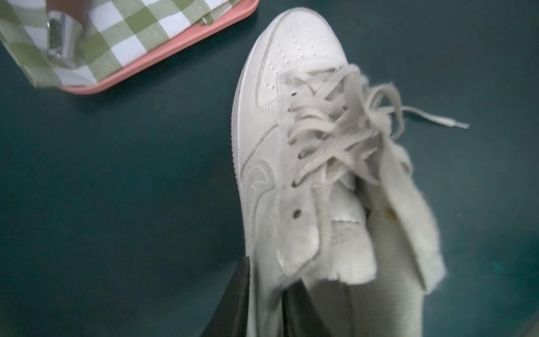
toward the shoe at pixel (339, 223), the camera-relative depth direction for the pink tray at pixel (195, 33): closer
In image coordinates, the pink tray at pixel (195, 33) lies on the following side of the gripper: left.
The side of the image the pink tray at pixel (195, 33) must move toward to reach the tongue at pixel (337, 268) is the right.
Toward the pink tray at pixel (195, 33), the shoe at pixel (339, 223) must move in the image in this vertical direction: up.
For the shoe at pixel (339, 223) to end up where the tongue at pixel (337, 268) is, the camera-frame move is 0.003 m to the left, 0.015 m down and 0.007 m back.
